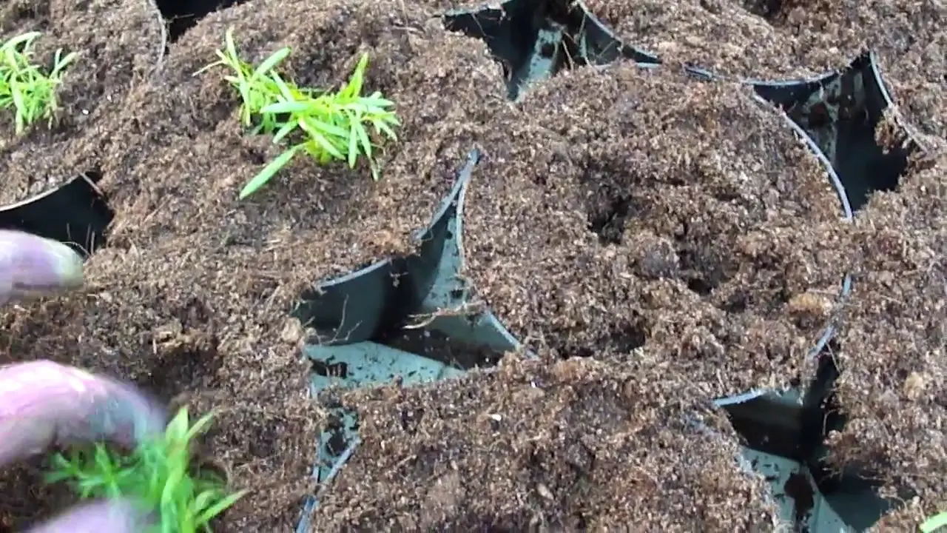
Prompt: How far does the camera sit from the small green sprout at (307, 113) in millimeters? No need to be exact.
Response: Approximately 334 millimeters

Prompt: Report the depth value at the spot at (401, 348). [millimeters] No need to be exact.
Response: Approximately 366 millimeters

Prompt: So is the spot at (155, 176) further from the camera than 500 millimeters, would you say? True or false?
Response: False

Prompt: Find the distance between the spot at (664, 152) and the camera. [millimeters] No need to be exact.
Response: Approximately 339 millimeters

